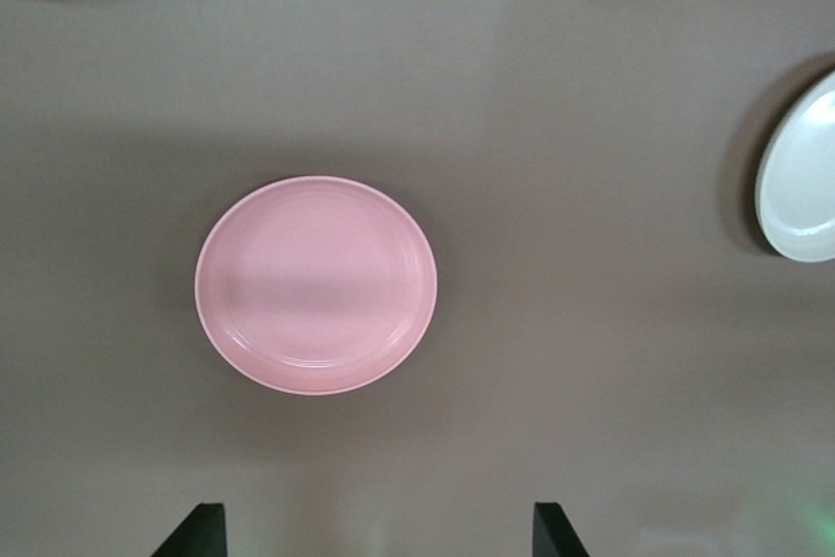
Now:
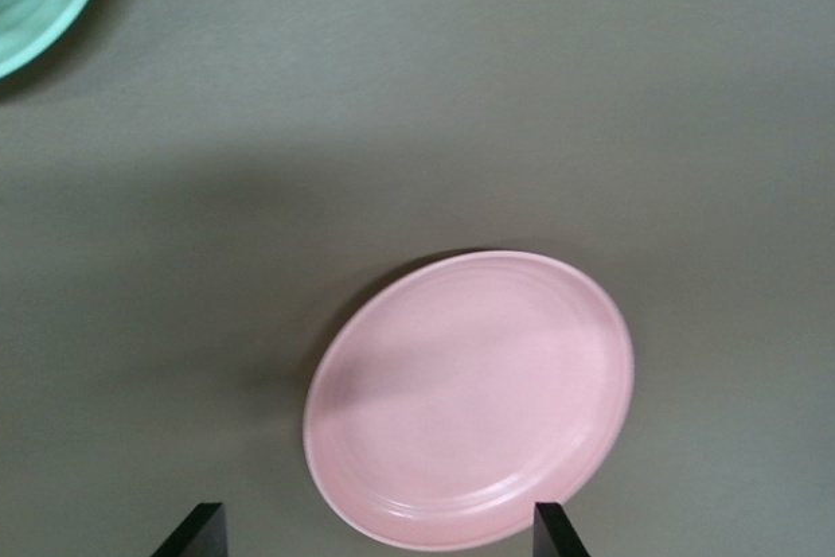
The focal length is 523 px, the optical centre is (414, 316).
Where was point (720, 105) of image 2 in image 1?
[528, 126]
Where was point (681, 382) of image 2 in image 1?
[485, 320]
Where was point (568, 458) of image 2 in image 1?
[388, 350]
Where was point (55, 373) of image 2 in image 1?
[39, 189]
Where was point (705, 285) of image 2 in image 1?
[509, 251]
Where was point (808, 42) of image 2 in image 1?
[593, 100]
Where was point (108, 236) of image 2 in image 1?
[94, 107]
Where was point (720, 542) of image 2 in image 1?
[507, 460]
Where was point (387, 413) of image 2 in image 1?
[263, 281]
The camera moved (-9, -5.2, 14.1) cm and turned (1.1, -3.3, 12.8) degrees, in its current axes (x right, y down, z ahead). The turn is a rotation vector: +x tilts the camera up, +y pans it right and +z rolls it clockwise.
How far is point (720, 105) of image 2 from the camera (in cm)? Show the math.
In image 1: (528, 126)
Lens distortion: small
Without the rotation = (528, 126) rotated by (-1.1, 3.3, -12.8) degrees = (514, 111)
Parallax in x = 514 - 720 = -206 px
Pixels from centre = 514 - 414 = 100 px
Depth = (focal length × move right - pixels from centre × move ahead) / parallax = (523 × (-9) - 100 × 14.1) / (-206) = (-4707 - 1410) / (-206) = -6117 / (-206) = 29.7 cm
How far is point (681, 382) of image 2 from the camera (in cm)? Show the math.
In image 1: (485, 320)
Lens distortion: small
Without the rotation = (485, 320) rotated by (-1.1, 3.3, -12.8) degrees = (516, 311)
Parallax in x = 516 - 681 = -165 px
Pixels from centre = 516 - 414 = 102 px
Depth = (focal length × move right - pixels from centre × move ahead) / parallax = (523 × (-9) - 102 × 14.1) / (-165) = (-4707 - 1438.2) / (-165) = -6145.2 / (-165) = 37.2 cm
